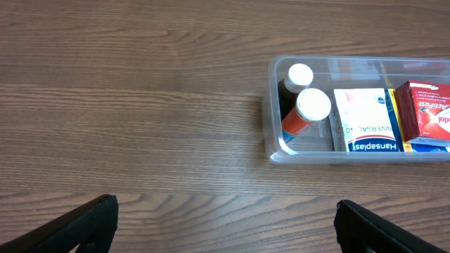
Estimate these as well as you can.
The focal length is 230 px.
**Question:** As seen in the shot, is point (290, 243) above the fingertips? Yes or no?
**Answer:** No.

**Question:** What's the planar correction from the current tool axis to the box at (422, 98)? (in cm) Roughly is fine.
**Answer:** Right by 28 cm; down by 3 cm.

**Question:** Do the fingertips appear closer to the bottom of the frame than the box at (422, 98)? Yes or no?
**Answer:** Yes.

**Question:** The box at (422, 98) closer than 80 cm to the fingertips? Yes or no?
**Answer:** Yes.

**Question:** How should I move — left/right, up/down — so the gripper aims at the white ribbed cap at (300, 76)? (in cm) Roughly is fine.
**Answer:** Right by 9 cm; up by 1 cm.

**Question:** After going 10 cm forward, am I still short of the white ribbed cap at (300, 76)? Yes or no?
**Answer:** Yes.

